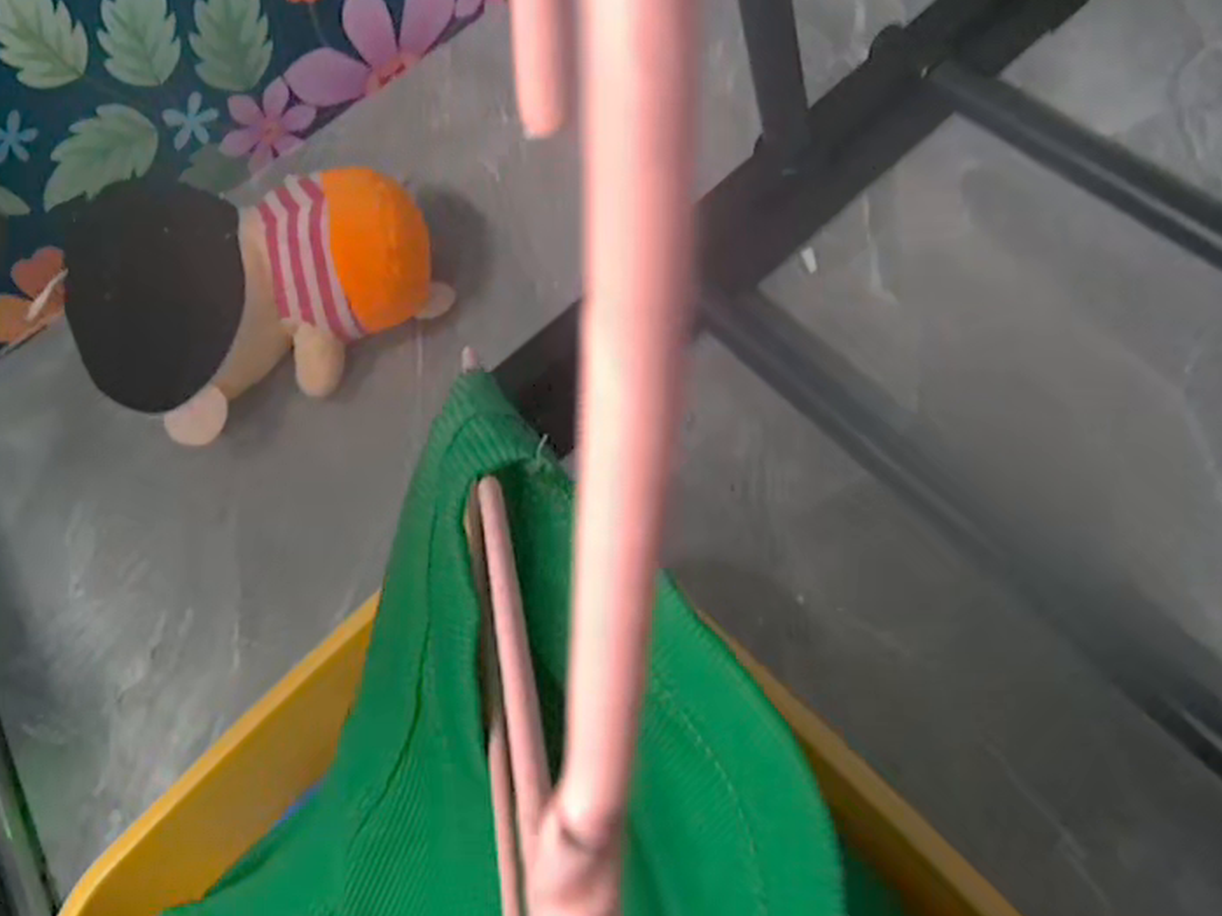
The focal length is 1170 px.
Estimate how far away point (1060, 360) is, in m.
0.498
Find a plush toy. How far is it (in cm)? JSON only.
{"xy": [203, 285], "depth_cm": 56.2}
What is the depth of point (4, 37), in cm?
65.9
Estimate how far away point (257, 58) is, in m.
0.750
